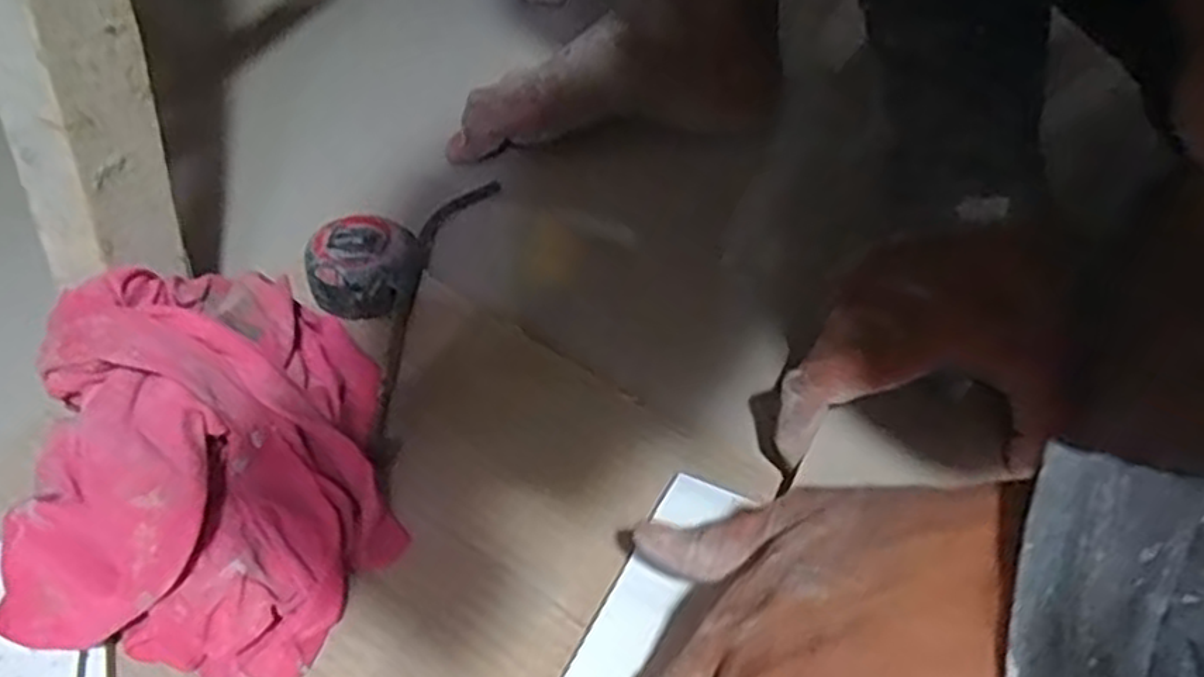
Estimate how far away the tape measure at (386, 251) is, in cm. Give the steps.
Edge pixels: (311, 237), (498, 193)
Actual size ≈ 11.6 cm
Size in pixels = √((498 − 311)² + (237 − 193)²) = 192 px
Focal length ≈ 910 px
Depth = focal length × actual size ÷ size in pixels = 910 × 11.6 ÷ 192 = 55.0 cm
